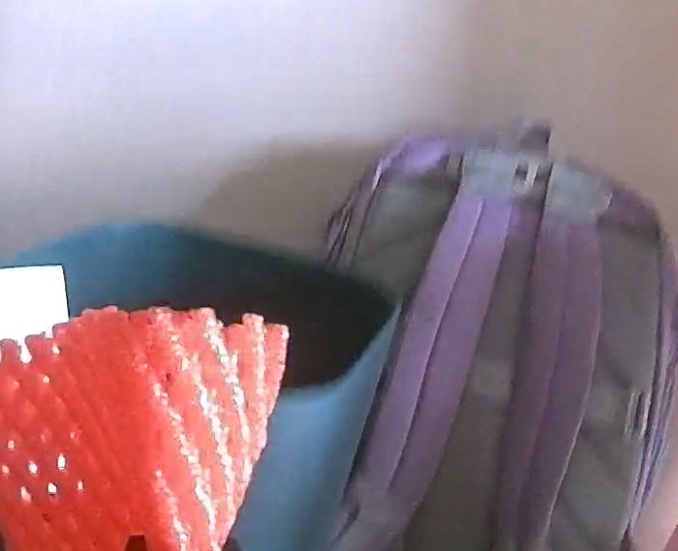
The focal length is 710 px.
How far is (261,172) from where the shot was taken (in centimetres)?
74.1

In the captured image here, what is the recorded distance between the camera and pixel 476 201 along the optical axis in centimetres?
61.7

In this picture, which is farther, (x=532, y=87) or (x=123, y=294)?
(x=532, y=87)

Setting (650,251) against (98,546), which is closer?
(98,546)

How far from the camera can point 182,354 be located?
0.119 m

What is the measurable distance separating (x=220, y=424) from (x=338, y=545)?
0.483 meters

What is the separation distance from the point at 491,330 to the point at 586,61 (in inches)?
11.46

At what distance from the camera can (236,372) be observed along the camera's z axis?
124mm

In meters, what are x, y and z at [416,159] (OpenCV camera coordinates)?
(0.073, -0.107, 0.654)

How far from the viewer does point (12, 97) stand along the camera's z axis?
2.471ft

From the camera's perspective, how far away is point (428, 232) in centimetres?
62.6

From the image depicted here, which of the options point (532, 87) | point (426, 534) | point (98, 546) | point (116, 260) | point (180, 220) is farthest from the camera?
point (180, 220)

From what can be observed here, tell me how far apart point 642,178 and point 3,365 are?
2.216ft

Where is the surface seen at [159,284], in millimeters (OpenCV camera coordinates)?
(-133, 6, 523)

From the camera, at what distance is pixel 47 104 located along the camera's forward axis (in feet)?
2.463

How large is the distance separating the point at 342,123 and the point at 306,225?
4.47 inches

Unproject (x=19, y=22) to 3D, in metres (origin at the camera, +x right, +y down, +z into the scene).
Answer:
(-0.346, -0.301, 0.726)

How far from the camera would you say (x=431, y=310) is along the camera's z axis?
58.1 cm

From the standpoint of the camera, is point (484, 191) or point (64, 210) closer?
point (484, 191)

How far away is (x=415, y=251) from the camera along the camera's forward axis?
0.625 m

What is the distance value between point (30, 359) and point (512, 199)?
0.545m

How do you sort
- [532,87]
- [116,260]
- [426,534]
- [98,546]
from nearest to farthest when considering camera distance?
[98,546] → [116,260] → [426,534] → [532,87]

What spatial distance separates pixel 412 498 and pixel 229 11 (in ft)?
1.642
